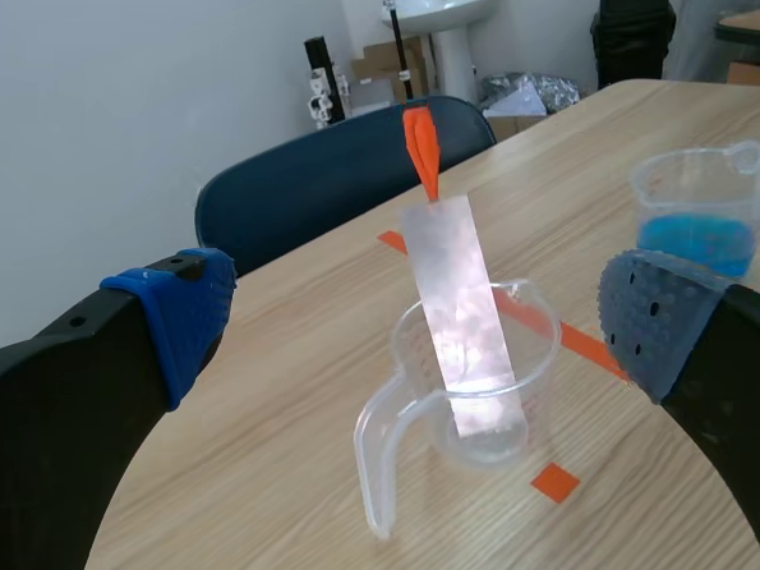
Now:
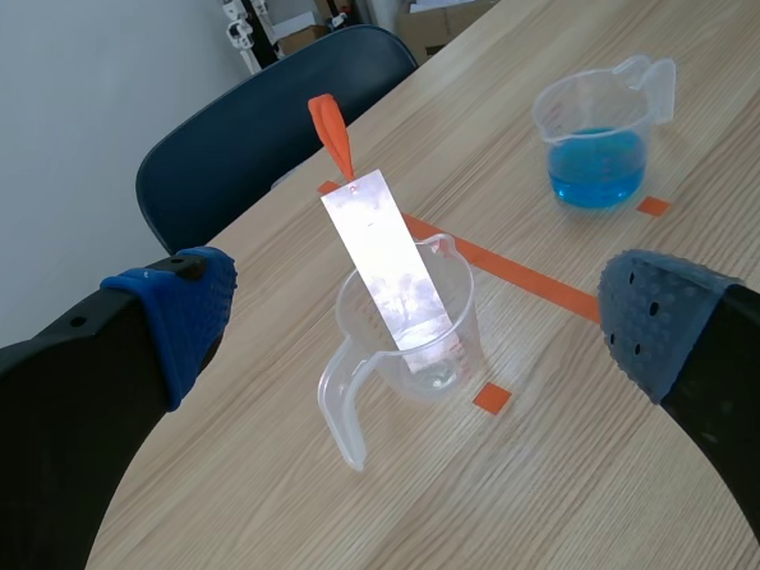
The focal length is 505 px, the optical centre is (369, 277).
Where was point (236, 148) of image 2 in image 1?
[302, 188]
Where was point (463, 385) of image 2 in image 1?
[520, 461]
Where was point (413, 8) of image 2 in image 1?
[485, 113]
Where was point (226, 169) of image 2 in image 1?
[288, 206]
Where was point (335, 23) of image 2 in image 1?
hidden
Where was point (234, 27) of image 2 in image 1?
[316, 100]
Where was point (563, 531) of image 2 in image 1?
out of view
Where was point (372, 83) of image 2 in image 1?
[448, 151]
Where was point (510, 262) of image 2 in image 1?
[585, 336]
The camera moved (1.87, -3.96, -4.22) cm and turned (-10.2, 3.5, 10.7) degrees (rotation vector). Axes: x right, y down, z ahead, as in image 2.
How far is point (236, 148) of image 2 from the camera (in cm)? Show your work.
In image 1: (302, 188)
Lens distortion: small
Corrected for the turn = (302, 188) rotated by (10.2, -3.5, -10.7) degrees = (241, 108)
Shift in y = 108 - 148 = -40 px
Pixels from centre = 108 - 277 = -169 px
Depth = (focal length * move down - pixels from centre * move ahead) / shift = (505 * (-3.96) - (-169) * (-4.22)) / (-40) = (-1999.8 - 713.18) / (-40) = -2712.98 / (-40) = 67.8 cm
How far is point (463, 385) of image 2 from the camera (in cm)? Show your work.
In image 1: (520, 461)
Lens distortion: small
Corrected for the turn = (520, 461) rotated by (10.2, -3.5, -10.7) degrees = (503, 337)
Shift in y = 337 - 385 = -48 px
Pixels from centre = 337 - 277 = 60 px
Depth = (focal length * move down - pixels from centre * move ahead) / shift = (505 * (-3.96) - 60 * (-4.22)) / (-48) = (-1999.8 - (-253.2)) / (-48) = -1746.6 / (-48) = 36.4 cm
